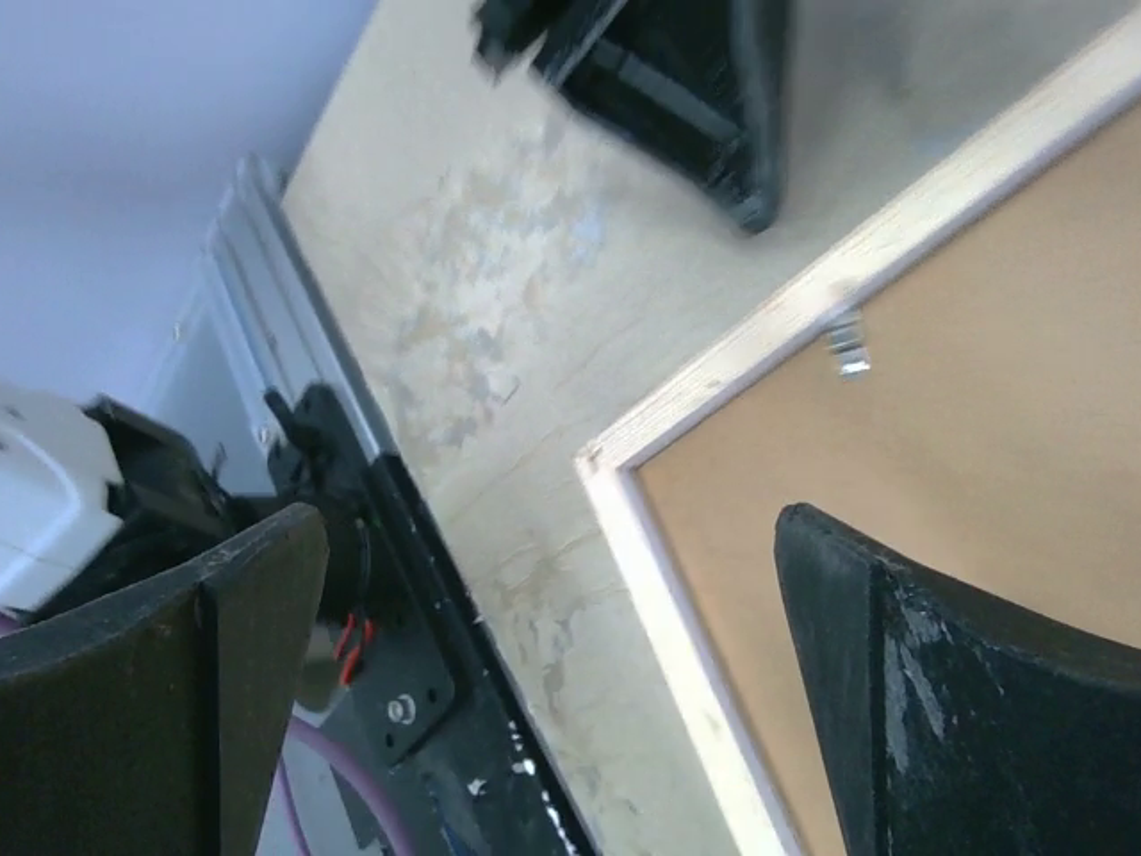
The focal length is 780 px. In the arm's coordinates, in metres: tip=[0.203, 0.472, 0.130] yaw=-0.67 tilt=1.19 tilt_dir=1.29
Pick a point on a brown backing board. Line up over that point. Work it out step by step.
Brown backing board: at (1056, 446)
Going straight down, the gripper lands at: (828, 531)
Offset right in the image ≈ 0.063 m
Offset up in the image ≈ 0.020 m
Image right, in the arm's axes = (cos(yaw), sin(yaw)) = (cos(-0.67), sin(-0.67)) = (0.784, -0.621)
Image up, in the arm's axes = (-sin(yaw), cos(yaw)) = (0.621, 0.784)
Move = offset right × image right + offset up × image up = 0.063 × (0.784, -0.621) + 0.020 × (0.621, 0.784) = (0.062, -0.023) m
Goal = tip + move = (0.203, 0.472) + (0.062, -0.023) = (0.265, 0.449) m
Distance to move = √(0.062² + (-0.023)²) = 0.066 m
Lined up already (within 0.02 m)? 0.066 ≥ 0.02, so no
